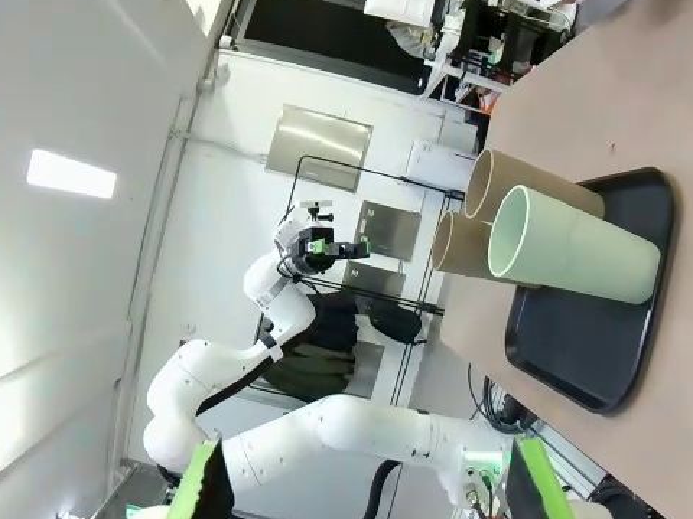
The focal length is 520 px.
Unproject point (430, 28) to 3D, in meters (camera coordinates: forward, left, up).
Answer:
(3.251, -0.552, 1.558)

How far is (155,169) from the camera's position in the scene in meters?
3.998

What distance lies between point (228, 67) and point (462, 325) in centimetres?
414.3

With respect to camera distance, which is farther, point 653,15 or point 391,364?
point 391,364

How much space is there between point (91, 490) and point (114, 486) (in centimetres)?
58.6

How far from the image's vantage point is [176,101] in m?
4.010

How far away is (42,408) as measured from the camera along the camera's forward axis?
8.797 feet

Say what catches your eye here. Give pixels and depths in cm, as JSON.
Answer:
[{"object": "green cup", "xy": [571, 247], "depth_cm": 43.2}]

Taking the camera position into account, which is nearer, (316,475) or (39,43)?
(39,43)

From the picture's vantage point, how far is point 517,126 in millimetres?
983

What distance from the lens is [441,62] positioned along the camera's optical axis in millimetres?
3131

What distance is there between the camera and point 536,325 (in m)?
0.700

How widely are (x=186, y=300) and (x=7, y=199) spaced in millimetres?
2517

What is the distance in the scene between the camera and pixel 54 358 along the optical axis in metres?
2.776

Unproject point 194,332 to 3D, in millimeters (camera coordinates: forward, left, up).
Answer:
(4450, 1344, -627)

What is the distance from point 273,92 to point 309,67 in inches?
16.48

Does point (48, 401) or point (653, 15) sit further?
point (48, 401)

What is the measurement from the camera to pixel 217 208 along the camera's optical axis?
14.667 feet
